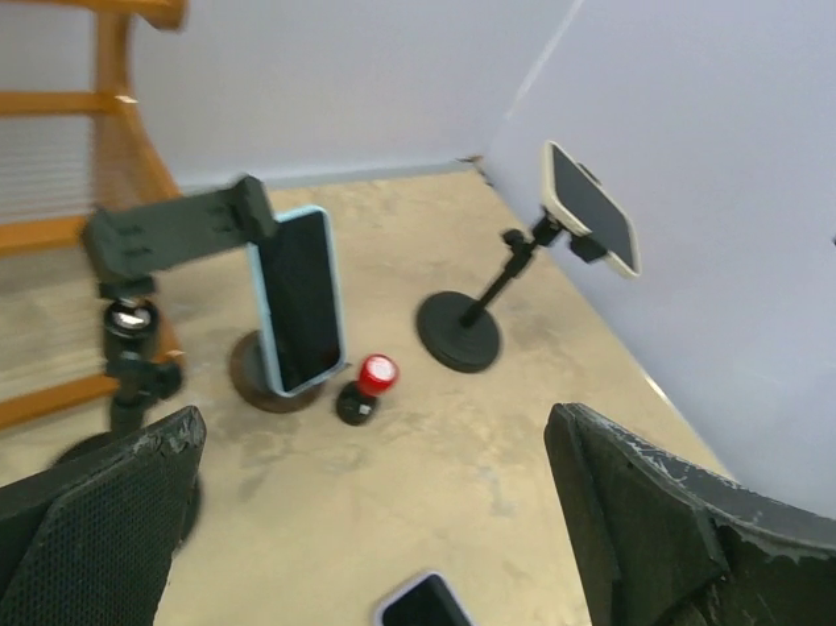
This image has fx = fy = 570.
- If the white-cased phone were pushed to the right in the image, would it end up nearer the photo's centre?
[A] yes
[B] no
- B
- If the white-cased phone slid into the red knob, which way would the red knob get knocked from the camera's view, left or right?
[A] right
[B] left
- B
